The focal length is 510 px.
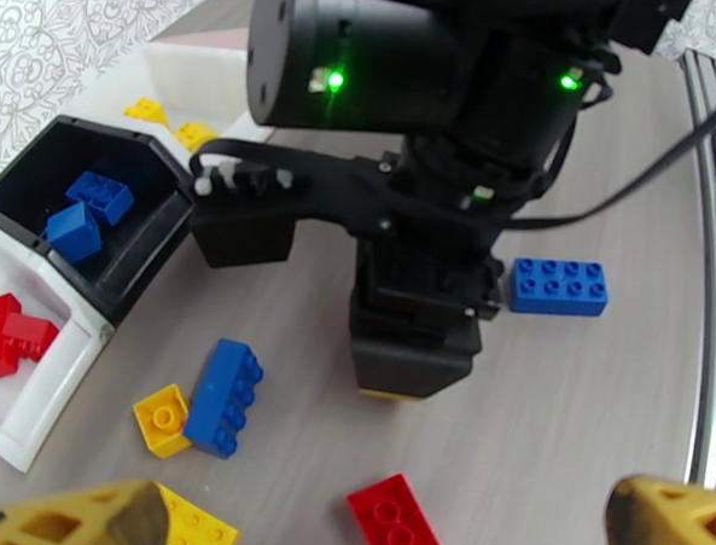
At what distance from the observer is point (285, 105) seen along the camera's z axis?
0.130 meters

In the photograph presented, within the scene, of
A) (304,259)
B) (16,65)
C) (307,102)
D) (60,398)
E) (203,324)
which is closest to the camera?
(307,102)

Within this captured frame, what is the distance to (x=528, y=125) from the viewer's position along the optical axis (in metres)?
0.160

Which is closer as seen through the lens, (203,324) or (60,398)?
(60,398)

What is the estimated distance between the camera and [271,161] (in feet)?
0.726

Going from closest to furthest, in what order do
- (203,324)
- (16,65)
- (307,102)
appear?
(307,102) < (203,324) < (16,65)

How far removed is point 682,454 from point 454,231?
21.2 centimetres

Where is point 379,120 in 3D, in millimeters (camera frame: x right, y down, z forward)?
(6, -44, 142)

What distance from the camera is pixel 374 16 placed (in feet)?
0.402

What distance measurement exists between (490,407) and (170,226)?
0.804 ft

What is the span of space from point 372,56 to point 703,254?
1.139 feet

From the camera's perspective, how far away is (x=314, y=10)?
0.117 m

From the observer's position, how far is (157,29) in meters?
0.650

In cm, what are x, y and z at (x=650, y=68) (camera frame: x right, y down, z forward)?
(35.4, -25.0, 49.5)

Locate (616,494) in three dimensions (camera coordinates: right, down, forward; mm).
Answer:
(54, 47, 87)

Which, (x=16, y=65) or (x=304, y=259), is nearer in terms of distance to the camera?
(x=304, y=259)

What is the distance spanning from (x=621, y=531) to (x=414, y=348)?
0.148 metres

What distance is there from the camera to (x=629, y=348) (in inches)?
11.60

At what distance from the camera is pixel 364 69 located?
0.422 ft

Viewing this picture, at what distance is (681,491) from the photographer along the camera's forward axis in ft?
0.244

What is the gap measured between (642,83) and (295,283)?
1.468 feet

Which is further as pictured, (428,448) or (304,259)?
(304,259)

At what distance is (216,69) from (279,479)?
1.130 ft
